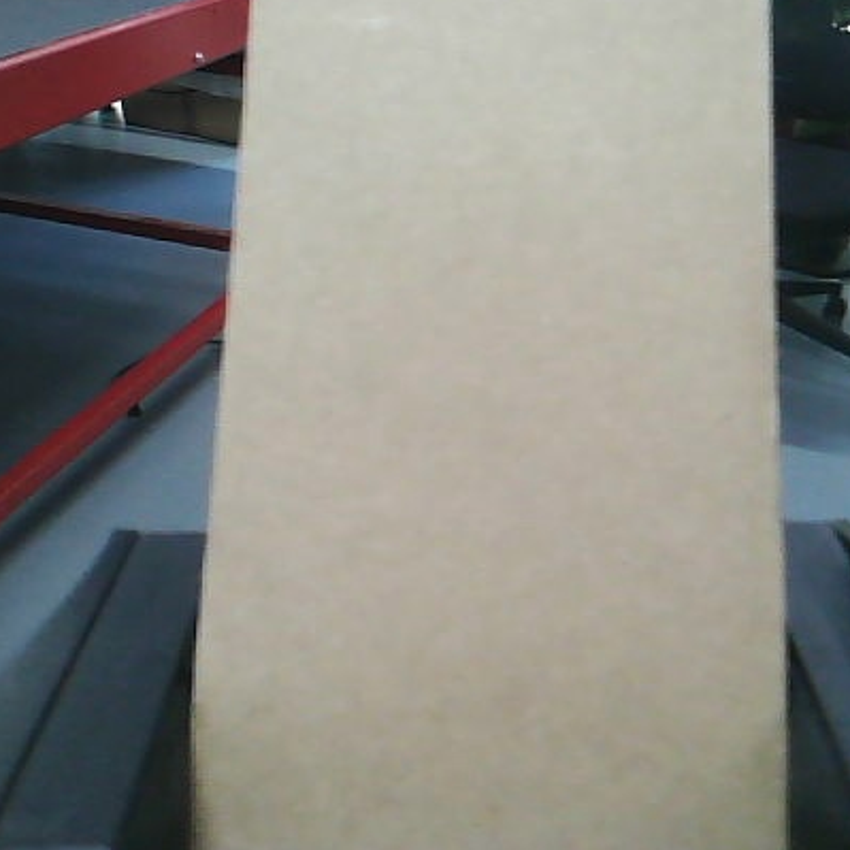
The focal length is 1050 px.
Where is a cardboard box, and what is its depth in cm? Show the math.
Position in the image: (491, 367)
Endpoints: (229, 342), (776, 342)
Size in pixels = 776 - 229 = 547 px
Actual size ≈ 4.4 cm
Depth = focal length * actual size / size in pixels = 1050 * 4.4 / 547 = 8.4 cm
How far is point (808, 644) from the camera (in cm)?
8.5
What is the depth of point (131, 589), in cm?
9.1
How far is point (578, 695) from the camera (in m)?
0.08
